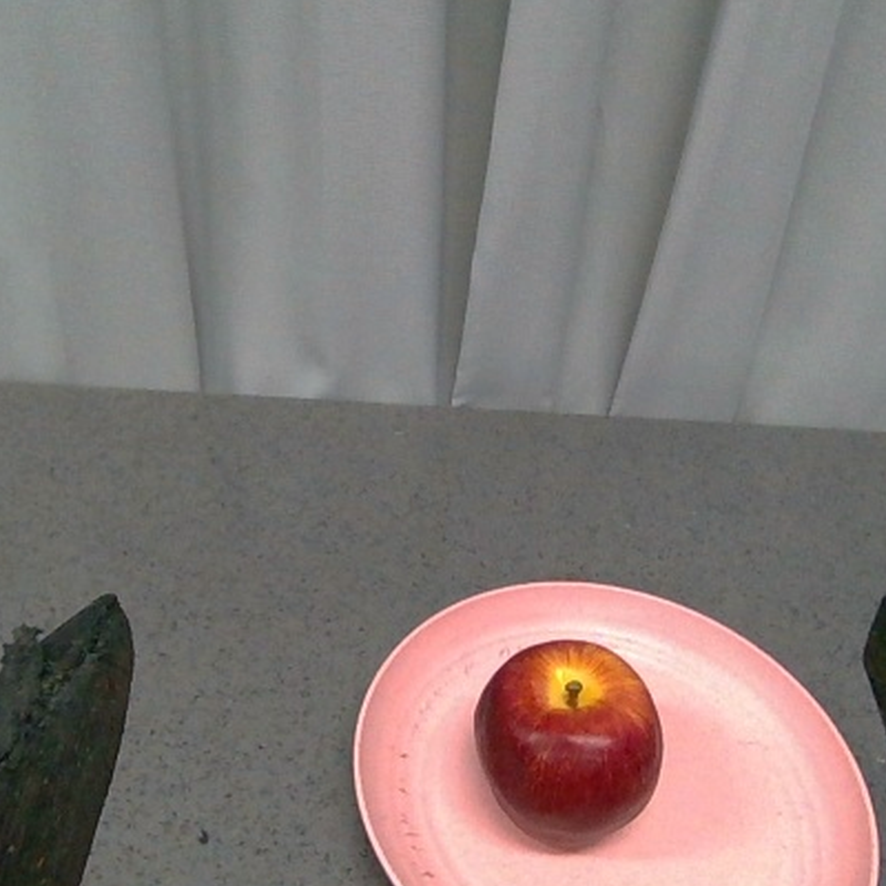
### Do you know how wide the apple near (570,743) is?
0.075 m.

